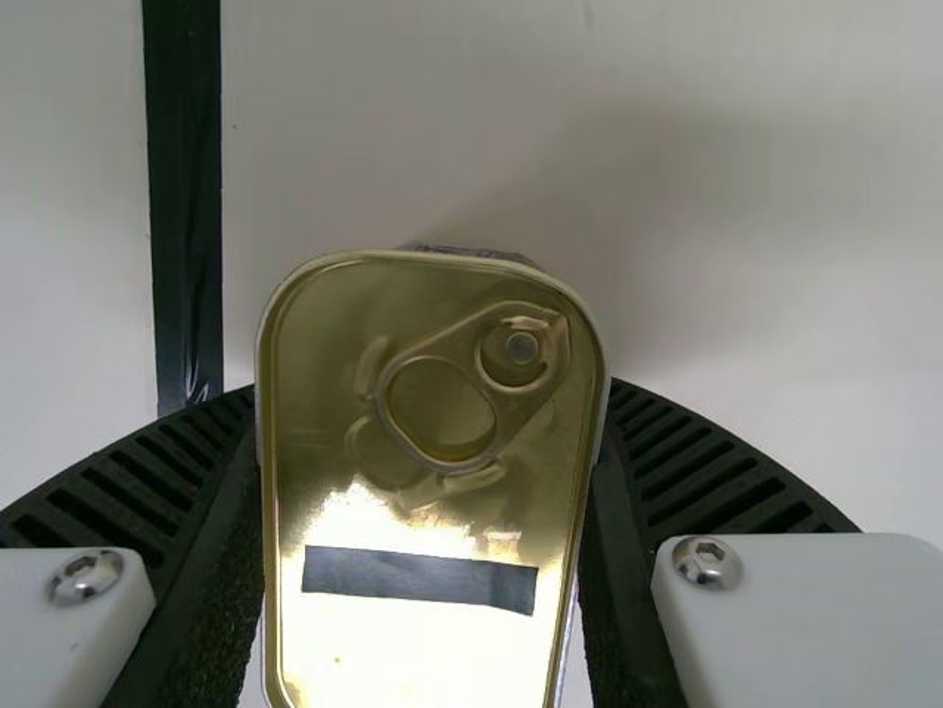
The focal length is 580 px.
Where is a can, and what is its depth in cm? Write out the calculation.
Position in the image: (430, 384)
Endpoints: (263, 477), (588, 477)
Size in the image = 588 - 263 = 325 px
Actual size ≈ 5.3 cm
Distance = focal length * actual size / size in the image = 580 * 5.3 / 325 = 9.5 cm
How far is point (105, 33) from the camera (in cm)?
13.3
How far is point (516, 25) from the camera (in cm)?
12.8
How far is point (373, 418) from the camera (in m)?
0.093
